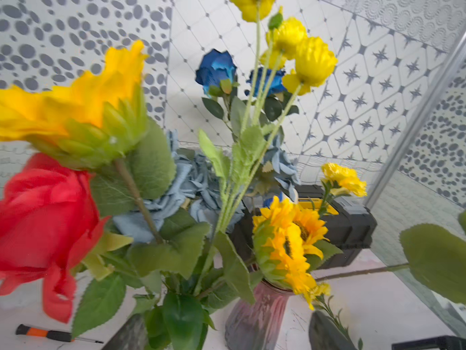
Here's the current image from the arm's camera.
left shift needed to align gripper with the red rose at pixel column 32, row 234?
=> yes
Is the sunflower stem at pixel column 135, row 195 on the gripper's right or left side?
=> left
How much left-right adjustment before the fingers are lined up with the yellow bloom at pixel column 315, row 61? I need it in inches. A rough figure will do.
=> right by 4
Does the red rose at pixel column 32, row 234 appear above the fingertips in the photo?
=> yes
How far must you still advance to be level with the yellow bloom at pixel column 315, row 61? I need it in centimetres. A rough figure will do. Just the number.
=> 20
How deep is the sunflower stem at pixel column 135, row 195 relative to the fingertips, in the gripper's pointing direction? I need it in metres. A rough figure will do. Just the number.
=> 0.09
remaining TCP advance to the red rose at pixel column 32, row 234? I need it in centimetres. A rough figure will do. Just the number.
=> 3
